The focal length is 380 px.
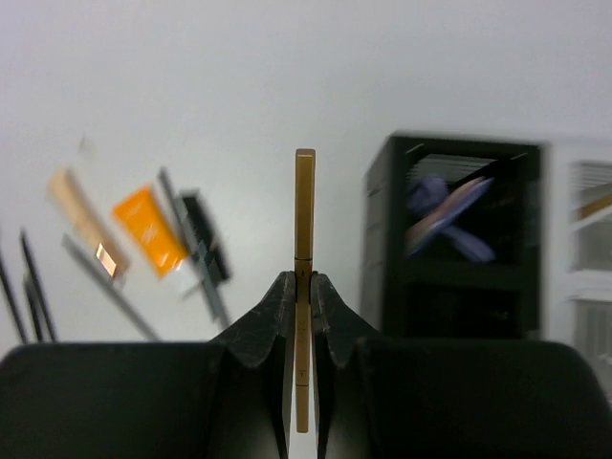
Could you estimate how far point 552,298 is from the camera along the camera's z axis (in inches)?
9.59

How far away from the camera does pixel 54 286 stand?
0.383 m

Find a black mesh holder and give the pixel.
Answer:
(382, 239)

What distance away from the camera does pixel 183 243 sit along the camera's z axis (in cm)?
37.7

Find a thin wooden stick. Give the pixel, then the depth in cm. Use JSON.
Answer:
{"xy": [306, 211], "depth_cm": 13.3}

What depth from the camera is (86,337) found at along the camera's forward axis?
377 mm

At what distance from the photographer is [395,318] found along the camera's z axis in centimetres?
24.6

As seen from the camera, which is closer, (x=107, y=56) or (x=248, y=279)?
(x=248, y=279)

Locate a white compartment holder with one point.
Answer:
[579,249]

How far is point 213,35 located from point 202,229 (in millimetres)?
209

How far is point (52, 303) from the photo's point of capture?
38.1cm

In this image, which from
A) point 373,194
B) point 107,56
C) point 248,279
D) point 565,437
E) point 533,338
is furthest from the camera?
point 107,56

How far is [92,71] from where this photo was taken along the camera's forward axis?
0.402m

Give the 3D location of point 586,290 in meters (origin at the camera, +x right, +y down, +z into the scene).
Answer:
(0.186, 0.041, 0.243)

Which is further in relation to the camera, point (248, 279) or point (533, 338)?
point (248, 279)

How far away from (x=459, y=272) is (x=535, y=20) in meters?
0.322

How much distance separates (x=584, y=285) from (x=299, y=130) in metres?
0.276

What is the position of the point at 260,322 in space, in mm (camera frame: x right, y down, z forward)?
(-10, 23, 92)

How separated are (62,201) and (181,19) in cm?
23.1

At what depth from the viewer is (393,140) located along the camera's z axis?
0.848 feet
